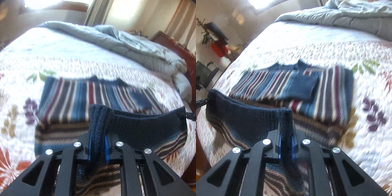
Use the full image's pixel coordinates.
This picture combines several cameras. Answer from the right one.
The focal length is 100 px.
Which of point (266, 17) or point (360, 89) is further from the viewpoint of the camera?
point (266, 17)

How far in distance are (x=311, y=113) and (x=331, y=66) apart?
0.20 meters

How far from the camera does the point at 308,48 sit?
1.459 feet

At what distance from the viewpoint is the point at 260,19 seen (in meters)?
1.57

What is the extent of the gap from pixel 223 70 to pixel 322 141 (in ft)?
7.75

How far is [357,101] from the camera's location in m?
0.21

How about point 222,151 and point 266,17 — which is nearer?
point 222,151

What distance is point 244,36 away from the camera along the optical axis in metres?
2.06

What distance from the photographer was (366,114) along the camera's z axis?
182 mm

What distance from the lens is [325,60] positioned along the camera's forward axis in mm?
349

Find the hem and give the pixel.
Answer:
(247, 116)

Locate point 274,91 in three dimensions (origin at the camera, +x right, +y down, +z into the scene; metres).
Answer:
(-0.062, -0.021, 0.302)

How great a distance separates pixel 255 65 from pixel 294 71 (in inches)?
13.13

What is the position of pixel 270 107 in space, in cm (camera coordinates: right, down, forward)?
(-7.0, 3.1, 29.2)

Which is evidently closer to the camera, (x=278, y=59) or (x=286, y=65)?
(x=286, y=65)

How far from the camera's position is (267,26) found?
1706 mm

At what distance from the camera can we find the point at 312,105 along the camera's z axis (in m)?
0.23

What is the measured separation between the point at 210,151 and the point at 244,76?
0.44 m
